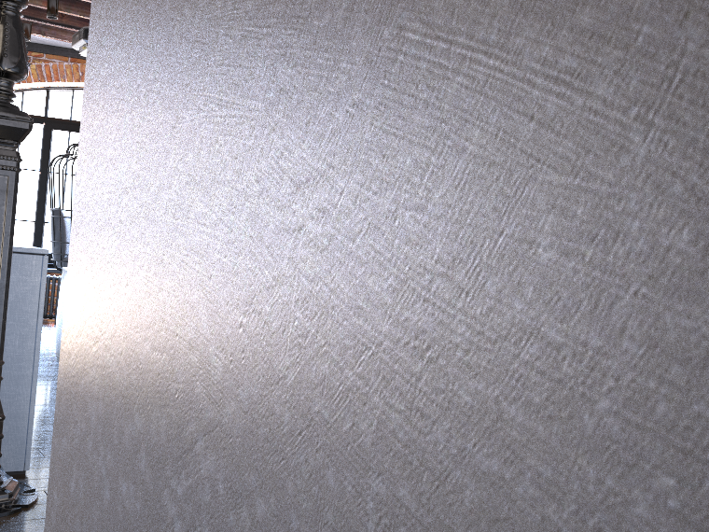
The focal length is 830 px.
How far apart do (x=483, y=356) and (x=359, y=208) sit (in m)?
0.14

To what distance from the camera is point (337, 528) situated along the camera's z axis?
476 mm

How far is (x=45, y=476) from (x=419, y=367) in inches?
120

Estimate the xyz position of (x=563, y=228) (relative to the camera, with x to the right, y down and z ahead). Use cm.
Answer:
(9, -2, 34)

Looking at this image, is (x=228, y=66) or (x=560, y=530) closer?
(x=560, y=530)

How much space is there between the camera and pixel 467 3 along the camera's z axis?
0.41 meters

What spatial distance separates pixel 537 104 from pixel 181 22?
51 centimetres

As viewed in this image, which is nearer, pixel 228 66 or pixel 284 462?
pixel 284 462

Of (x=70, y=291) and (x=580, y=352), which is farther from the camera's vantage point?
(x=70, y=291)

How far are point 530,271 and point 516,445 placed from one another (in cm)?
8

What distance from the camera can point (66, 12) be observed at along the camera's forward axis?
6599 mm

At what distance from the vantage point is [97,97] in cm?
104

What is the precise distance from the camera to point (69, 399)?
1048 mm

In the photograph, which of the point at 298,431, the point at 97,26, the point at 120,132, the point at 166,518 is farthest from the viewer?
the point at 97,26

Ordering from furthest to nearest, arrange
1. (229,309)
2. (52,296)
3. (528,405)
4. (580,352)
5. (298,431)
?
1. (52,296)
2. (229,309)
3. (298,431)
4. (528,405)
5. (580,352)

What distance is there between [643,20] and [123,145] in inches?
28.0

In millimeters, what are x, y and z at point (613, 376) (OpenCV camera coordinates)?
(99, 42, 312)

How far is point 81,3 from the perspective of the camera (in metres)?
6.65

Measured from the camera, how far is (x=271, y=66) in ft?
1.99

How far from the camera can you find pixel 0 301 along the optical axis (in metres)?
2.75

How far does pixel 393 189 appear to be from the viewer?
17.9 inches

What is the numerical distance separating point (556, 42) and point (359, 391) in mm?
219

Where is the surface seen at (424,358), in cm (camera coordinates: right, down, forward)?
(4, 5, 42)
